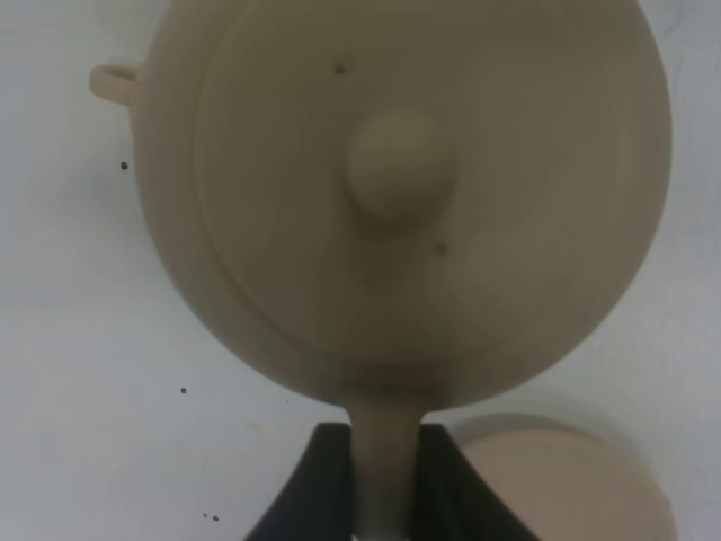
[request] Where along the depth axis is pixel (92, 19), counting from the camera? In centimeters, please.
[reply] 25.7
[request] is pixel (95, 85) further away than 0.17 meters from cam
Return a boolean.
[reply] True
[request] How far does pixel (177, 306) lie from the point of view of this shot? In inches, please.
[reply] 11.5
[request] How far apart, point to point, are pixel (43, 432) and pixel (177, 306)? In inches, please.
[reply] 3.7
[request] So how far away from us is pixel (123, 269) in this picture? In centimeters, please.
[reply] 28.6
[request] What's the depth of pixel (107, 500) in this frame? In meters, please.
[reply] 0.327
